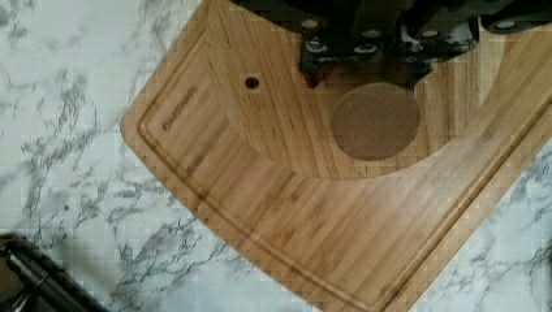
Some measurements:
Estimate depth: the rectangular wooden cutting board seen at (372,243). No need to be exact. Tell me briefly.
Maybe 13 inches.

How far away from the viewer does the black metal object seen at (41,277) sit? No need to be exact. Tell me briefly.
Looks like 12 inches.

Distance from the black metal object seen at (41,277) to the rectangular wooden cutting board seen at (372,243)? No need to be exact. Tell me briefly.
I'd say 10 inches.

